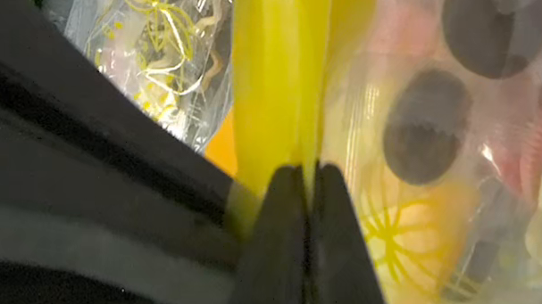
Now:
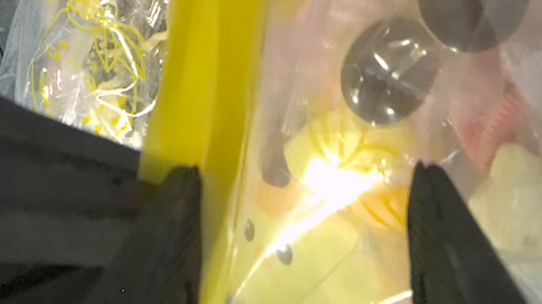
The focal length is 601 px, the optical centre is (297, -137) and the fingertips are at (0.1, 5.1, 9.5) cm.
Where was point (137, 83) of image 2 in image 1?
[184, 63]
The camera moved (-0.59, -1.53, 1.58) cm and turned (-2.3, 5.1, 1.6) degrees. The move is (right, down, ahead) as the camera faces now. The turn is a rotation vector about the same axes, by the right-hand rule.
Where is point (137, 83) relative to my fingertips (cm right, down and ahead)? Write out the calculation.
Same point in image 1: (184, 63)
Lens distortion: small
With the camera's turn undone = (184, 63) rotated by (2.3, -5.1, -1.6) degrees = (135, 44)
Parallax in y = 44 − 83 = -39 px
Pixels from centre = 44 − (-137) = 181 px
Depth = (focal length × move down − pixels from centre × move ahead) / parallax = (601 × (-1.53) − 181 × 1.58) / (-39) = (-919.53 − 285.98) / (-39) = -1205.51 / (-39) = 30.9 cm
Right of the camera ≈ -8.3 cm
Down from the camera ≈ 10.6 cm
From the fingertips = (right, down, depth) − fingertips = (-8.3, 10.6, 30.9) − (0.1, 5.1, 9.5) = (-8.4, 5.5, 21.4) cm
If I closed now, would that point be between the fingertips? no
